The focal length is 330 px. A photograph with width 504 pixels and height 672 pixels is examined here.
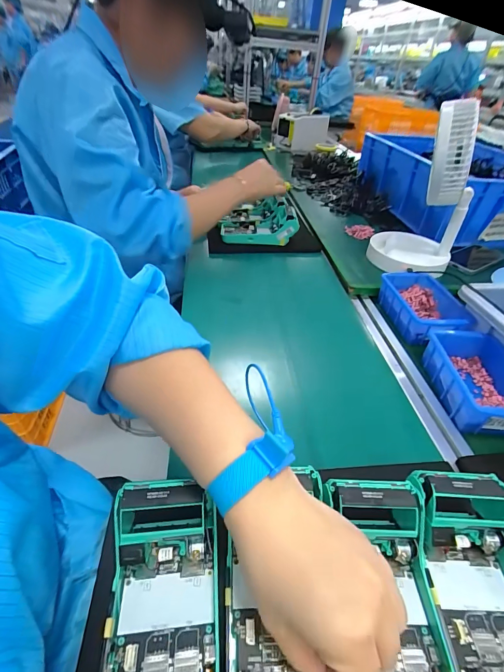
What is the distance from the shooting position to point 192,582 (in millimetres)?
255

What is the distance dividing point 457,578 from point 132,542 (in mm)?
256

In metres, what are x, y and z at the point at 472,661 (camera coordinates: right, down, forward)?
(0.151, 0.223, 0.227)

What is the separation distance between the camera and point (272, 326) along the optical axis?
84.4 cm

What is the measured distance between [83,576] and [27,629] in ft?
0.356

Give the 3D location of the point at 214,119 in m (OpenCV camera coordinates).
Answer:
(-0.135, -0.777, 1.185)

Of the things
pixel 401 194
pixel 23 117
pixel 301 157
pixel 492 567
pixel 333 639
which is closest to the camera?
pixel 333 639

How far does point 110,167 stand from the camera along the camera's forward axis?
0.509 m

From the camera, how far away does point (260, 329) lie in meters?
0.849

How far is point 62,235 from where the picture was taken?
0.254 m

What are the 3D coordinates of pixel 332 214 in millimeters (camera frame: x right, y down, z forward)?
(211, -317, 866)

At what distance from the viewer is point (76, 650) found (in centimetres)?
25.6

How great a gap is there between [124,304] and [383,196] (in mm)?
844

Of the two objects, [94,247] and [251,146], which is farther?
[251,146]

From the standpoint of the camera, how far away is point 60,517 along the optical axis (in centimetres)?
29.2

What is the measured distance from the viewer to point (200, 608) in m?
0.243

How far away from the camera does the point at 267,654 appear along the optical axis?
225 millimetres

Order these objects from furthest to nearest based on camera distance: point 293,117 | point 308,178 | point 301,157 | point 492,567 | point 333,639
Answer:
point 293,117 → point 301,157 → point 308,178 → point 492,567 → point 333,639

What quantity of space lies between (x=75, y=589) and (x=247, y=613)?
0.141m

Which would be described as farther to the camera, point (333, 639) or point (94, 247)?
point (94, 247)

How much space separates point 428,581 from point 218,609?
15.9 cm

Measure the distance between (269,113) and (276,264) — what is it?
1369 mm

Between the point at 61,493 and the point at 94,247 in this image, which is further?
the point at 61,493
